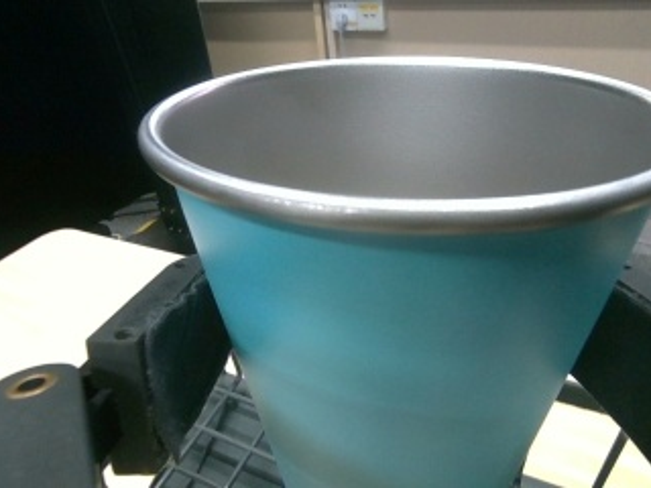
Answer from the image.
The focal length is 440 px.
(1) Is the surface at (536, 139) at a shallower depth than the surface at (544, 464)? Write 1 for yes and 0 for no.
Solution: 1
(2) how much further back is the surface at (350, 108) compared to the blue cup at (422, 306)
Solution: In this image, the surface at (350, 108) is behind the blue cup at (422, 306) by roughly 65 mm.
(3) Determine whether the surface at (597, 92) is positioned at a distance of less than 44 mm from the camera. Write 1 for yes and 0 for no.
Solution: 0
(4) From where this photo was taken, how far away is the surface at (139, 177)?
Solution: The depth of the surface at (139, 177) is 1458 mm.
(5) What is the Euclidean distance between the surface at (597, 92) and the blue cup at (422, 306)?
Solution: Between the surface at (597, 92) and the blue cup at (422, 306), the distance is 63 mm.
